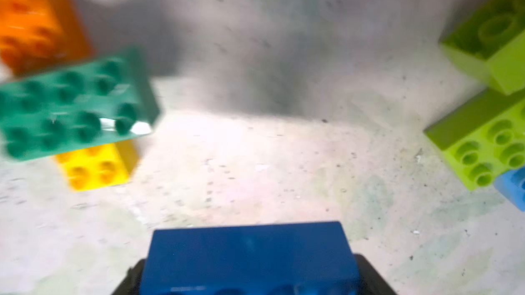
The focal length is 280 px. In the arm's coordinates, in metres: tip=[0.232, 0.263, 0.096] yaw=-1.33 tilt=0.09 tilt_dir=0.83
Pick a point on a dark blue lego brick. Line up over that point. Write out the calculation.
Dark blue lego brick: pixel (247, 251)
Spot straight below the gripper: (245, 267)
Gap right in the picture ≈ 0.001 m
Gap up in the picture ≈ 0.012 m
Picture right, in the arm's axes = (cos(yaw), sin(yaw)) = (cos(-1.33), sin(-1.33)) = (0.238, -0.971)
Picture up, in the arm's axes = (-sin(yaw), cos(yaw)) = (0.971, 0.238)
Move = gap right × picture right + gap up × picture up = 0.001 × (0.238, -0.971) + 0.012 × (0.971, 0.238) = (0.012, 0.002) m
New position = tip + move = (0.232, 0.263) + (0.012, 0.002) = (0.244, 0.265) m
Length of the move = √(0.012² + 0.002²) = 0.012 m
Already lined up (within 0.02 m)? 0.012 < 0.02, so yes
